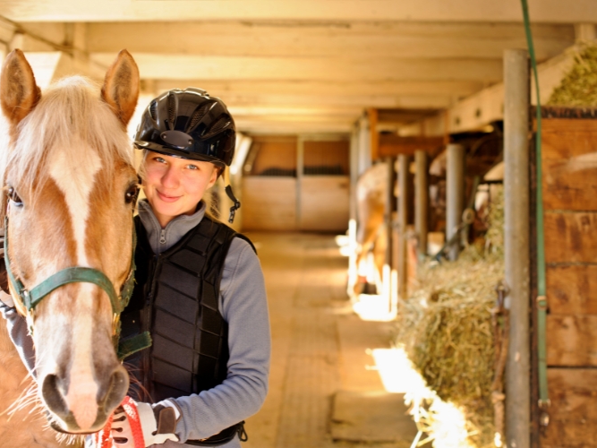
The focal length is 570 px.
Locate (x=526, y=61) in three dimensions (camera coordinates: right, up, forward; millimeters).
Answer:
(863, 614, 2153)

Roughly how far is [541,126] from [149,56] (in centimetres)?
303

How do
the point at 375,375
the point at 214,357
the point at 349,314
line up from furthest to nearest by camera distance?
the point at 349,314 → the point at 375,375 → the point at 214,357

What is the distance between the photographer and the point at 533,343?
218 cm

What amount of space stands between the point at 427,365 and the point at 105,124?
2.03 meters

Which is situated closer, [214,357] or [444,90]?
[214,357]

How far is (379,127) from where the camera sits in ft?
39.2

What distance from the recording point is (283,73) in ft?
16.3

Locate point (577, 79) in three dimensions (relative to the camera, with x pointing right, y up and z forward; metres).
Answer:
(1.37, 0.71, 2.80)

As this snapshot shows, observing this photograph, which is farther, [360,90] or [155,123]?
[360,90]

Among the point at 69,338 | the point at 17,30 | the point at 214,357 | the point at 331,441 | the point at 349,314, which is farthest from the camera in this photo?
the point at 349,314

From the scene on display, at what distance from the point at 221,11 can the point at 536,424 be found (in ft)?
6.22

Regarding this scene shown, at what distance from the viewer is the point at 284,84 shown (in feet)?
20.6

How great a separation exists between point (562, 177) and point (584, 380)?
2.51 ft

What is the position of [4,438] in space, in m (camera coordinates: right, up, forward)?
(-0.60, -0.44, 1.17)

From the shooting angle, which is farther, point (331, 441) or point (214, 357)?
point (331, 441)

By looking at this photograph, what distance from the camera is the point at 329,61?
482 cm

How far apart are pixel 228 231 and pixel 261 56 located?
2954 mm

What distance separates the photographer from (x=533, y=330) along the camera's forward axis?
7.13 ft

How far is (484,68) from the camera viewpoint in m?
4.81

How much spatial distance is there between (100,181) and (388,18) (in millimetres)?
1859

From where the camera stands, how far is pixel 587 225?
2.14 meters

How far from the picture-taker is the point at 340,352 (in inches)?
189
